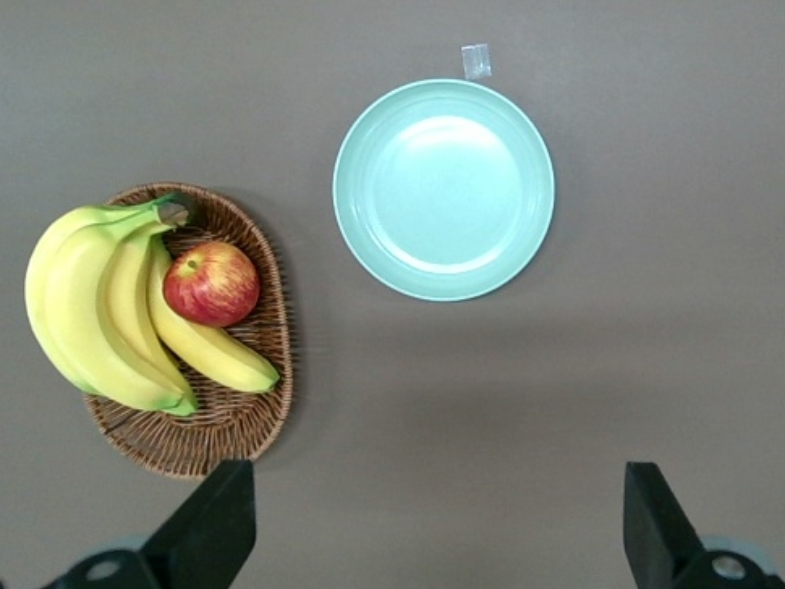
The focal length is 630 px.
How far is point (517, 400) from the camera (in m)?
0.595
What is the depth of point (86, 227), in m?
0.499
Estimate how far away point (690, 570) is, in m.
0.107
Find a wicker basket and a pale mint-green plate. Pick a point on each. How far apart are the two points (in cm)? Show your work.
Wicker basket: at (237, 424), depth ~ 60.4 cm
Pale mint-green plate: at (445, 178), depth ~ 57.3 cm
Difference in the image plane ~ 31.1 cm
Depth difference = 60.4 - 57.3 = 3.1 cm
Distance = sqrt(difference in the image plane**2 + depth difference**2) = sqrt(31.1**2 + 3.1**2) = 31.3 cm
